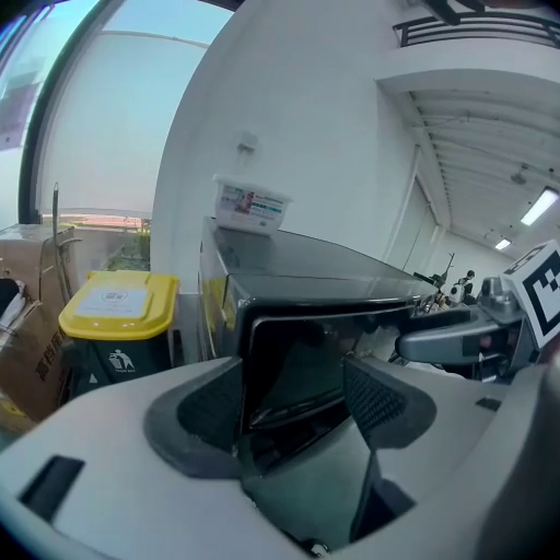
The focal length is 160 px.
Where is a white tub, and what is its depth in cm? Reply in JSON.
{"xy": [251, 206], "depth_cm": 29.5}
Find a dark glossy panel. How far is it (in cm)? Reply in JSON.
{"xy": [303, 350], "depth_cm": 10.0}
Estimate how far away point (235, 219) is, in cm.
29.6
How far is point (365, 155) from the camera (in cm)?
109.7
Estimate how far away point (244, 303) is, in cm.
8.2
